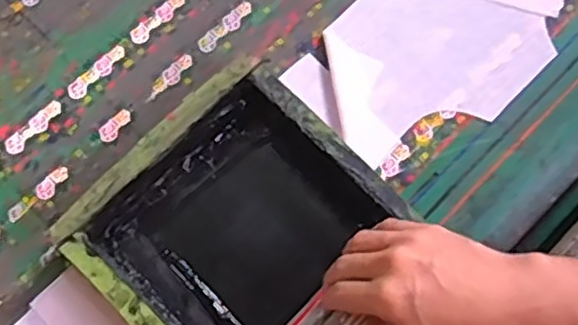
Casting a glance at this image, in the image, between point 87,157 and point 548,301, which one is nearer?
point 548,301

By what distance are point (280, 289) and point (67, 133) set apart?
0.786ft

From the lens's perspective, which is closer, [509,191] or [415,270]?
[415,270]

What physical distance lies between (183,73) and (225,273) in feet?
0.63

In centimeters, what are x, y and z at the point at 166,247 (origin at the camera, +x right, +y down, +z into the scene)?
(-10.4, 7.3, 57.4)

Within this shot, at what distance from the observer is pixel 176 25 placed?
64.1 centimetres

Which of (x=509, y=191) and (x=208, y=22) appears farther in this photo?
(x=208, y=22)

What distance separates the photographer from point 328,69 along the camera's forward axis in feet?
2.03

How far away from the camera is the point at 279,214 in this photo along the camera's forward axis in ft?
1.87

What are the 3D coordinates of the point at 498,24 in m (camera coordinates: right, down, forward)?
(0.195, -0.128, 0.620)

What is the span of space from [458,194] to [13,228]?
390 millimetres

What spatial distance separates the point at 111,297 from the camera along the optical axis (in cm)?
53.2

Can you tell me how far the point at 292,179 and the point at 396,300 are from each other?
0.627ft

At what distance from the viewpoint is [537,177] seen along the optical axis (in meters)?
0.58

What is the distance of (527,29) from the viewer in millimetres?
619

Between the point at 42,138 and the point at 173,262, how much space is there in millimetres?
168

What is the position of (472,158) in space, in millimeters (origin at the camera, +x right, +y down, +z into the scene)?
(165, -3, 591)

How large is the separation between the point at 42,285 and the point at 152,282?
0.10 metres

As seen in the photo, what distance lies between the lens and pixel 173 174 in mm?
591

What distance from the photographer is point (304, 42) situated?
63.0 cm

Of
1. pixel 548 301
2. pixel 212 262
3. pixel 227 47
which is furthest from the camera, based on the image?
pixel 227 47

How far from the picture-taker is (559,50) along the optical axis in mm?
618

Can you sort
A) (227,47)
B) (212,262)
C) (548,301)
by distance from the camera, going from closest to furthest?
(548,301)
(212,262)
(227,47)
